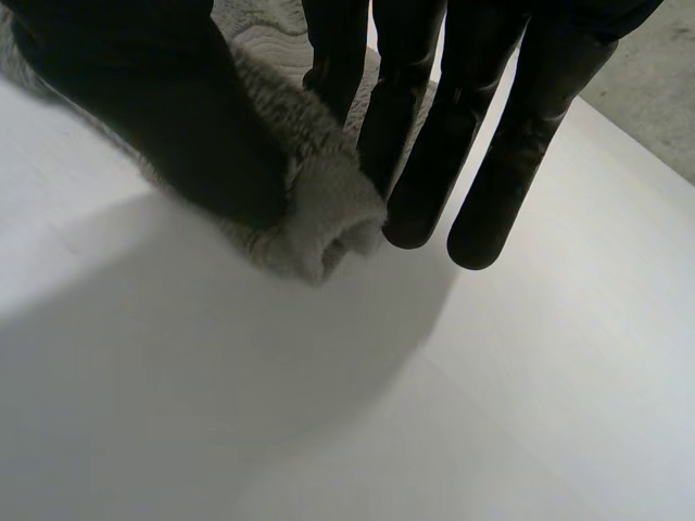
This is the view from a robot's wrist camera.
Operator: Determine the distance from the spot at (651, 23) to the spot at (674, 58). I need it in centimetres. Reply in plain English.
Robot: 4.7 centimetres
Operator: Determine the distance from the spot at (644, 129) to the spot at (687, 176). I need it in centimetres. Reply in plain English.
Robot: 7.7 centimetres
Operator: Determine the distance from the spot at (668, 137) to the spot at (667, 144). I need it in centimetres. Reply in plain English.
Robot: 0.9 centimetres
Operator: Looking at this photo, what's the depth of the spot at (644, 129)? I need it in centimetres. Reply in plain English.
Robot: Around 51.9 centimetres.
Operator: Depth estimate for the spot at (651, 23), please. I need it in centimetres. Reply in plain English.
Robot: Approximately 47.5 centimetres.
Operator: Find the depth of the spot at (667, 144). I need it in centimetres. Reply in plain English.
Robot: Roughly 51.4 centimetres.
